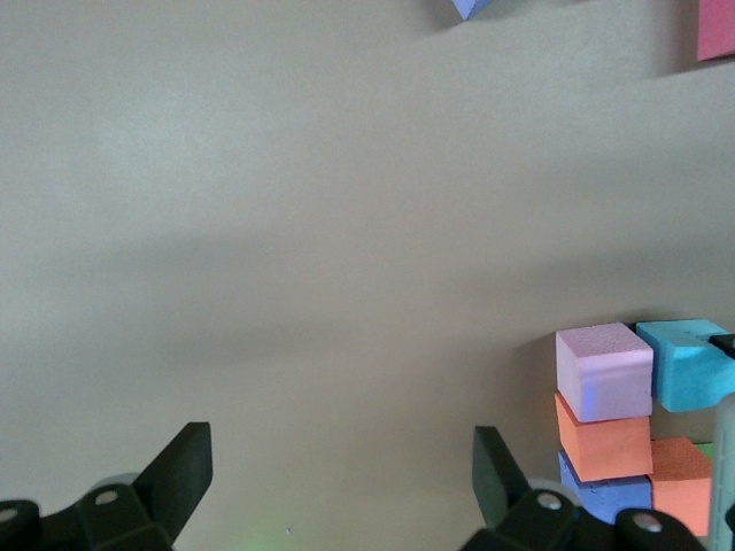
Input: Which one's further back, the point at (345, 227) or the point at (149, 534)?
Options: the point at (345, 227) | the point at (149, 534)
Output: the point at (345, 227)
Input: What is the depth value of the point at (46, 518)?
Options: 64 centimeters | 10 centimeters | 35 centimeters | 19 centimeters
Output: 10 centimeters
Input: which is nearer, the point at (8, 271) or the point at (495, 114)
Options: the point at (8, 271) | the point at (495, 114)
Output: the point at (495, 114)
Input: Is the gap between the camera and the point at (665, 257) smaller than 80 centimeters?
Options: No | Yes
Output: Yes
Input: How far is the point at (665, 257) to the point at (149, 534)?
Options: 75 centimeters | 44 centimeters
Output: 44 centimeters
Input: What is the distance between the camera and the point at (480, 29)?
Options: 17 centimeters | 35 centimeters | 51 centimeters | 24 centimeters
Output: 35 centimeters
